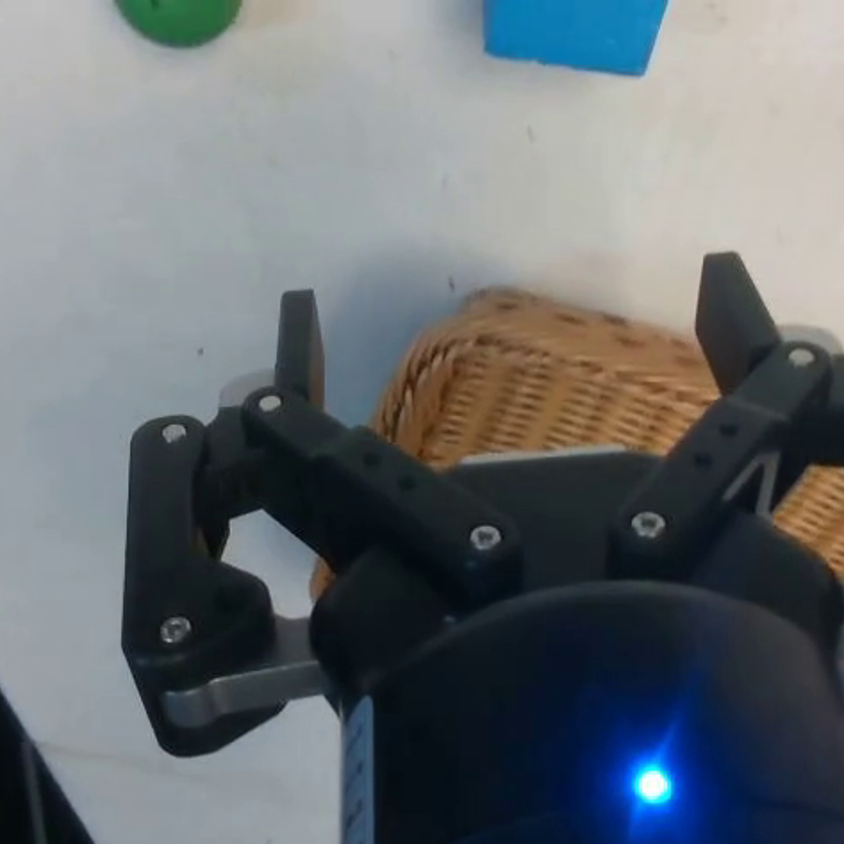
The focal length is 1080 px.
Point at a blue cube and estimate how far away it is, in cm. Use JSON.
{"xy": [579, 34], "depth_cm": 32.0}
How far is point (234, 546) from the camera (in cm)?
55.0
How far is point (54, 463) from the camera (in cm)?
52.0
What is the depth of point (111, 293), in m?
0.45
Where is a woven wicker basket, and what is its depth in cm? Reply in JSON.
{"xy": [523, 397], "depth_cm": 45.7}
